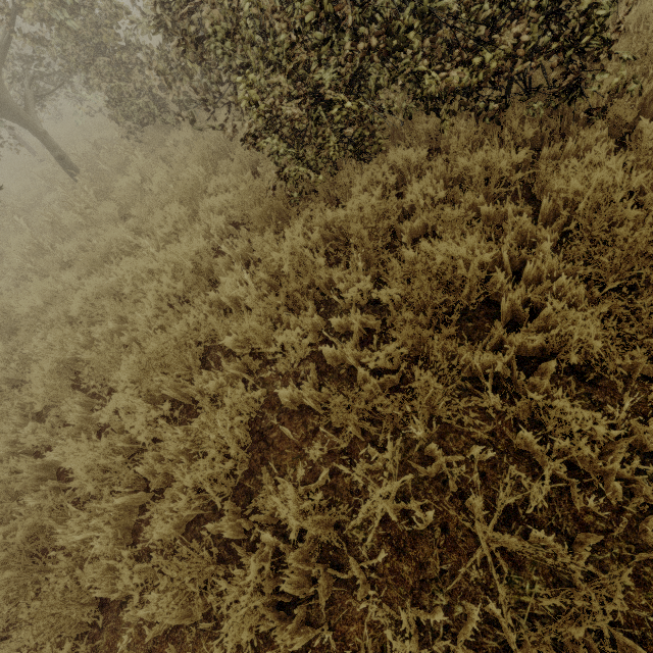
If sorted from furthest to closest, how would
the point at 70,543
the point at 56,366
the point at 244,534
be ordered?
1. the point at 56,366
2. the point at 70,543
3. the point at 244,534

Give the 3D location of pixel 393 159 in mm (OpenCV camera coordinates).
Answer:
(856, -2136, 4180)

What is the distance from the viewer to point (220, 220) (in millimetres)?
5059

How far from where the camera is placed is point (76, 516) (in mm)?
3047

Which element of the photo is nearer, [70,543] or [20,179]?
[70,543]

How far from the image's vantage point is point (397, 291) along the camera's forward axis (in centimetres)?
315

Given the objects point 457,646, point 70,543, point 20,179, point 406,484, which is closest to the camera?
point 457,646

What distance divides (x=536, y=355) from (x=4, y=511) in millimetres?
5326

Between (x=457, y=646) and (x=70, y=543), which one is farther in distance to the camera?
(x=70, y=543)

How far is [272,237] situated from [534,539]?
11.4ft

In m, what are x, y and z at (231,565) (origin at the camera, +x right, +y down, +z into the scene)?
(-0.78, 1.95, 2.65)

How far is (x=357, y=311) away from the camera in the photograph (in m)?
3.40

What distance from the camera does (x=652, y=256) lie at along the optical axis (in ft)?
9.44

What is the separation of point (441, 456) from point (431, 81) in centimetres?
287

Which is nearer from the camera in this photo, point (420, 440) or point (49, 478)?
point (420, 440)

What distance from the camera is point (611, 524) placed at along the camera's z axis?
2057 millimetres

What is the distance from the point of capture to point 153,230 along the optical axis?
5824 mm

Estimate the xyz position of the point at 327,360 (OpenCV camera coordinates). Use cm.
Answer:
(1, 34, 324)

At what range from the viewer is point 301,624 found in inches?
88.8

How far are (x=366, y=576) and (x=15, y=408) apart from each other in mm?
4878

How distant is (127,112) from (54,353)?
6.26m

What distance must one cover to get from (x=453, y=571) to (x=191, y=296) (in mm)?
3974

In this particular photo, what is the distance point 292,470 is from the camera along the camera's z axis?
2.88 metres
